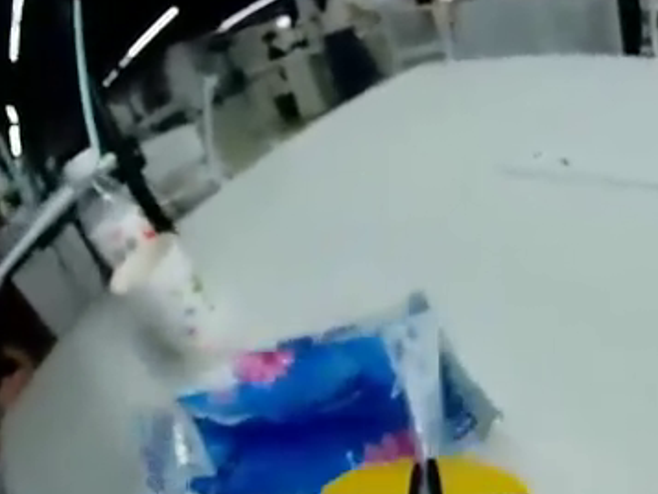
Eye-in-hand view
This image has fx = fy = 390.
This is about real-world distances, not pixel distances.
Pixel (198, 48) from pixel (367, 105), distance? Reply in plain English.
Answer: Pixel (198, 48) and pixel (367, 105) are 421.8 centimetres apart.
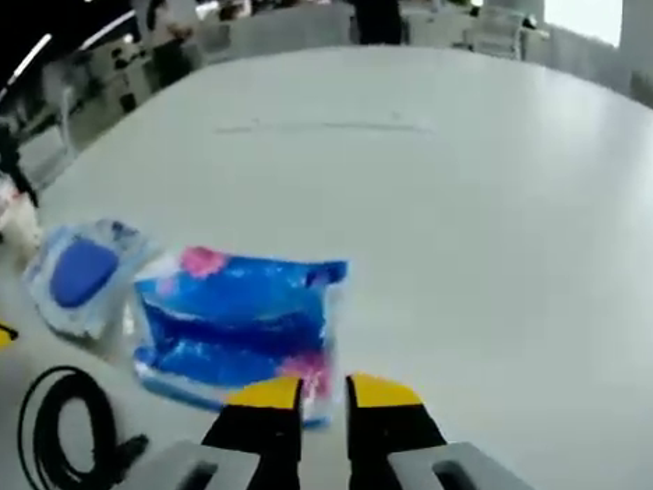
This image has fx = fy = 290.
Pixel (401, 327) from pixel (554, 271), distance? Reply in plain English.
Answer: Pixel (401, 327) and pixel (554, 271) are 12.6 centimetres apart.
